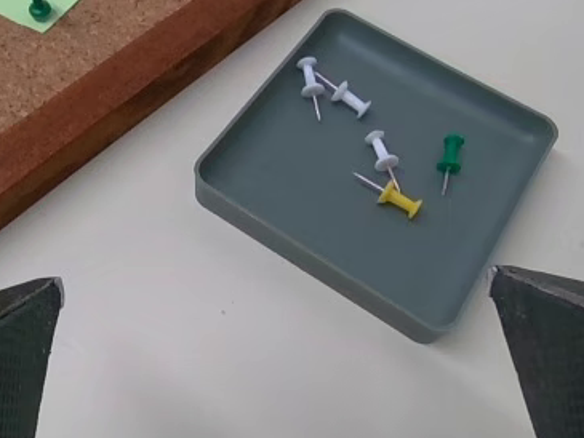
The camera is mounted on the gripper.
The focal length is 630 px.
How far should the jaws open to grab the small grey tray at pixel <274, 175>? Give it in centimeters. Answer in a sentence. Measured across, the small grey tray at pixel <274, 175> comes to 9.0 centimeters.
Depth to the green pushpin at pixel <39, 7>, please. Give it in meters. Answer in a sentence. From where the picture was taken, the green pushpin at pixel <39, 7> is about 0.212 meters away.
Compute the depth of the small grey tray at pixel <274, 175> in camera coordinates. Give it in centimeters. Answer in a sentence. The small grey tray at pixel <274, 175> appears at a camera distance of 20.0 centimeters.
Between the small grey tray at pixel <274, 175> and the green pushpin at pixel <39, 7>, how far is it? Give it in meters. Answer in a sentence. In the real scene, the green pushpin at pixel <39, 7> and the small grey tray at pixel <274, 175> are separated by 0.099 meters, point to point.
